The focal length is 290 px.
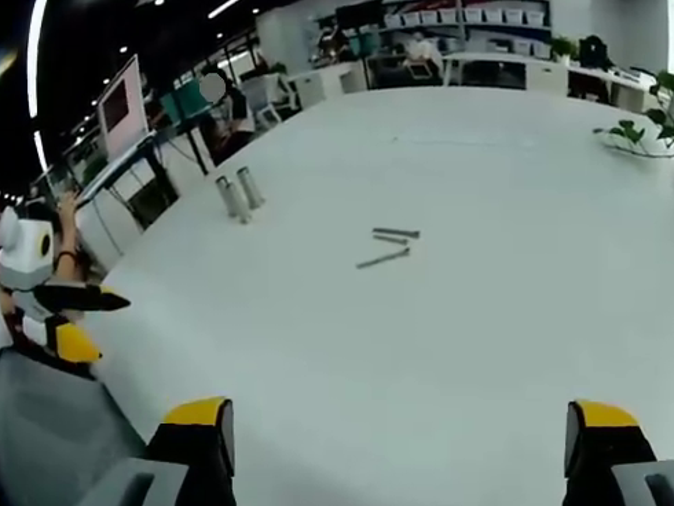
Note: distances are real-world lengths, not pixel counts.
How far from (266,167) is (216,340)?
419mm

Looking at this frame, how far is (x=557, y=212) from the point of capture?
0.259 metres

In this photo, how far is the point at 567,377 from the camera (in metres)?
0.138

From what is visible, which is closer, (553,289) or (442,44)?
(553,289)

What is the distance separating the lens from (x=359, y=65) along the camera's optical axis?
331.8 centimetres

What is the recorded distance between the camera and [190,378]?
0.232 m

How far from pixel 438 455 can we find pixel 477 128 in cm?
55.6

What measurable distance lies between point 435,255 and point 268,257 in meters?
0.185

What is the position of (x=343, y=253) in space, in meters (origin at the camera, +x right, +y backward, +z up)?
(0.006, -0.299, -0.001)

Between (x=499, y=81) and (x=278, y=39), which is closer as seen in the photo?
(x=499, y=81)

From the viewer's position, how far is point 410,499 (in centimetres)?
11.9

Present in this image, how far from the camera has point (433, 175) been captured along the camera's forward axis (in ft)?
1.234

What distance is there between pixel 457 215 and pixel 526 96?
2.346 ft

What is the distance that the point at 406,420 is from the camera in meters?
0.159

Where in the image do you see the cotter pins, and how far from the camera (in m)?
(391, 239), 0.295 m

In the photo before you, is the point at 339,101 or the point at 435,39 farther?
the point at 435,39

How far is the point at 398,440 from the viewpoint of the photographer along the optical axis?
15.1 cm

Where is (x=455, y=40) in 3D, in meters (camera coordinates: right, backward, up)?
(1.742, -3.576, 3.572)
